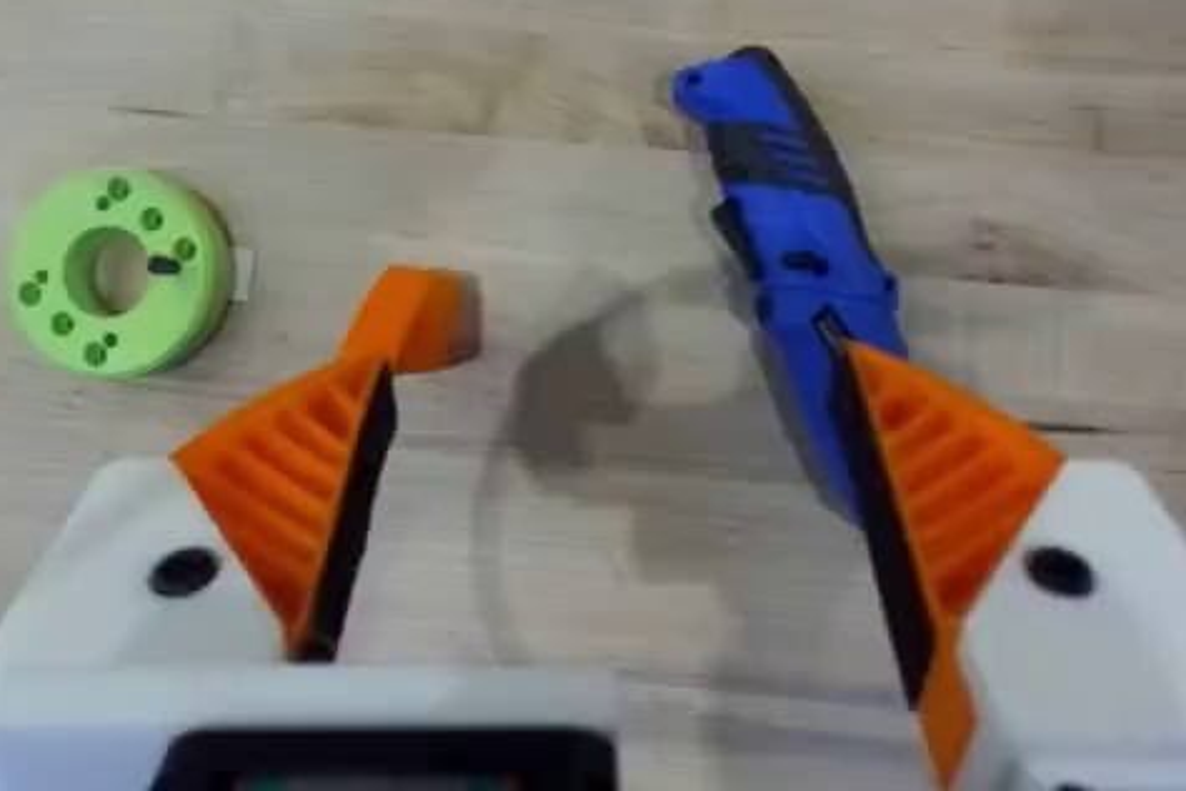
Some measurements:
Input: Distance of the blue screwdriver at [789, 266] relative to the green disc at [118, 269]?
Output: It comes to 28.6 centimeters.
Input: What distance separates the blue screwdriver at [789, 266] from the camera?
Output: I'd say 35.2 centimeters.
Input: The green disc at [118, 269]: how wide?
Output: Roughly 9.3 centimeters.
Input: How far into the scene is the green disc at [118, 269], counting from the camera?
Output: Somewhere near 39.8 centimeters.
